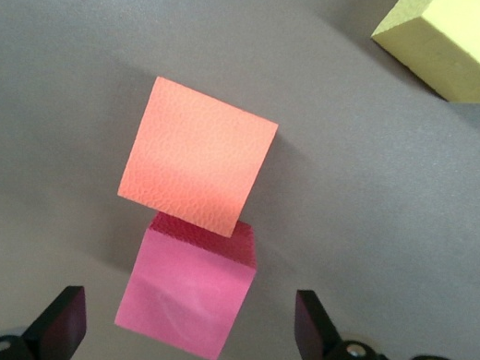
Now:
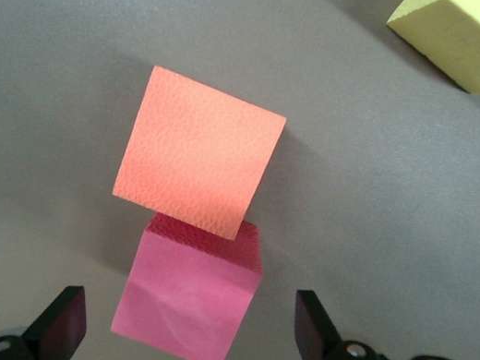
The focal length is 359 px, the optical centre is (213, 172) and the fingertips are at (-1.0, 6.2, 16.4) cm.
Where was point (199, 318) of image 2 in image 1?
[198, 311]
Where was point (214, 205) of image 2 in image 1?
[212, 205]
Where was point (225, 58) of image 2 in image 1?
[222, 68]
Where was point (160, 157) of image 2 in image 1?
[162, 160]
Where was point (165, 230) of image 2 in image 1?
[166, 228]
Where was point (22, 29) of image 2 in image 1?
[30, 40]
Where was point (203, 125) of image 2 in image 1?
[202, 130]
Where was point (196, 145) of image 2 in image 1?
[195, 149]
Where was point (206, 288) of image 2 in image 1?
[204, 283]
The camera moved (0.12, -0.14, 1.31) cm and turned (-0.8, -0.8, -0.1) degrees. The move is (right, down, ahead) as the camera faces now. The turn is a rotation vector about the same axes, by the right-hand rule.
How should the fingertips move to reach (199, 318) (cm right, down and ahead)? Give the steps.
Same point in image 1: (198, 311)
Lens distortion: small, but the point shifts too little to triangulate reliably
Depth ~ 17.4 cm
Right of the camera = (x - centre x) * depth / focal length = (199 - 213) * 17.4 / 359 = -0.7 cm
Down from the camera = (y - centre y) * depth / focal length = (318 - 172) * 17.4 / 359 = 7.1 cm
From the fingertips = (right, down, depth) - fingertips = (-0.7, 7.1, 17.4) - (-1.0, 6.2, 16.4) = (0.3, 0.9, 1.0) cm
Would the fingertips close on that exact spot? maybe
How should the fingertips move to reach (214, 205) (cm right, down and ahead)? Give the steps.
Same point in image 1: (212, 205)
Lens distortion: small
With the camera's turn undone = (212, 205) rotated by (0.8, 0.8, 0.1) degrees = (217, 200)
Disparity in y = 200 - 205 = -5 px, too small to triangulate
Depth ~ 15.9 cm
Right of the camera = (x - centre x) * depth / focal length = (214 - 213) * 15.9 / 359 = 0.0 cm
Down from the camera = (y - centre y) * depth / focal length = (205 - 172) * 15.9 / 359 = 1.5 cm
From the fingertips = (right, down, depth) - fingertips = (0.0, 1.5, 15.9) - (-1.0, 6.2, 16.4) = (1.0, -4.7, -0.5) cm
Would the fingertips close on that exact spot? no
